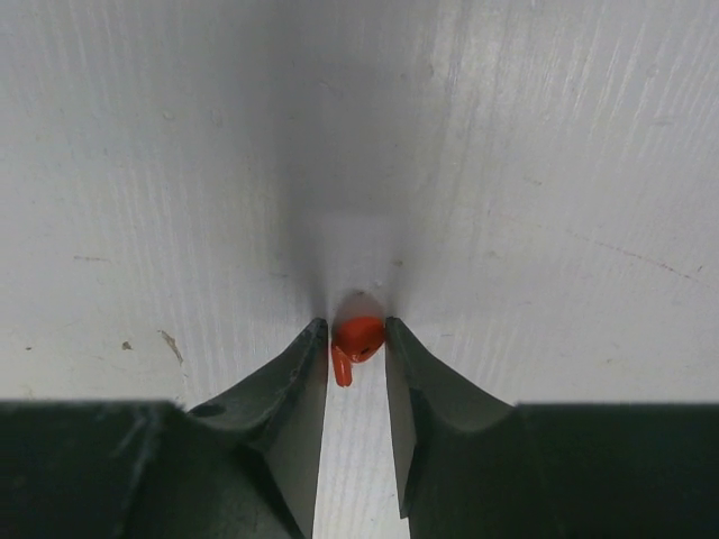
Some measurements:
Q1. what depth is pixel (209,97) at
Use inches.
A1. 4.3 inches

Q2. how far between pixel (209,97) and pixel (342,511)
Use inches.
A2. 7.8 inches

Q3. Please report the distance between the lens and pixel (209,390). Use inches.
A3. 6.6 inches

